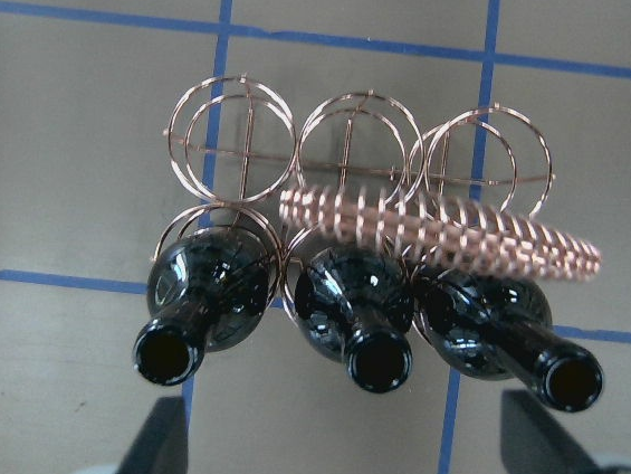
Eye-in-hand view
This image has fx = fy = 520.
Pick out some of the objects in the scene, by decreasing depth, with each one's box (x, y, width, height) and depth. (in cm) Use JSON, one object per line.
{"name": "dark glass bottle", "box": [134, 227, 135, 159], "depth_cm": 26.0}
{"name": "dark glass bottle", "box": [412, 267, 191, 144], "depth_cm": 25.8}
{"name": "dark glass bottle", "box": [295, 246, 118, 146], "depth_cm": 25.7}

